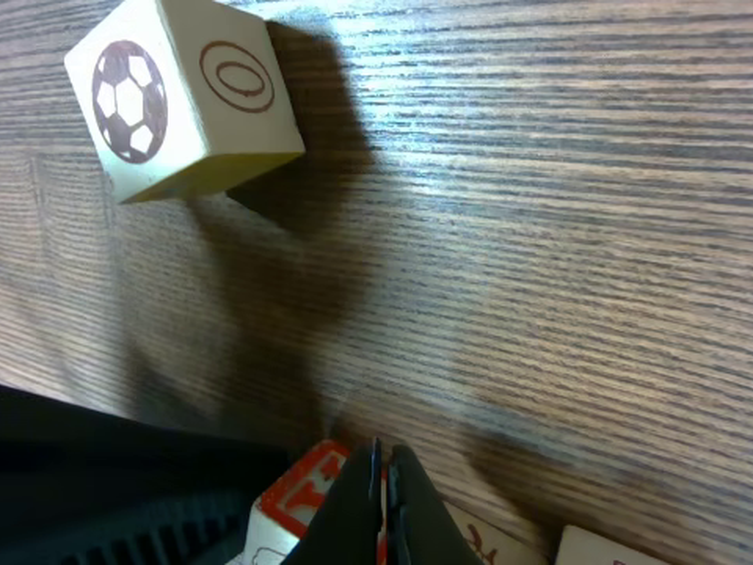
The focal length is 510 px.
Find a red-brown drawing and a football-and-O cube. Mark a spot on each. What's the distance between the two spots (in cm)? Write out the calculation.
Red-brown drawing: at (127, 85), depth ≈ 9.2 cm
Football-and-O cube: at (173, 69), depth ≈ 8.7 cm
Difference across the image ≈ 1.1 cm
Depth difference = 9.2 − 8.7 = 0.5 cm
Straight-line distance = √(difference across the image² + depth difference²) = √(1.1² + 0.5²) = 1.2 cm
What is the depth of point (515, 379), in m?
0.103
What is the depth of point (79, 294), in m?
0.170
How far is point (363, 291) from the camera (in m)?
0.116
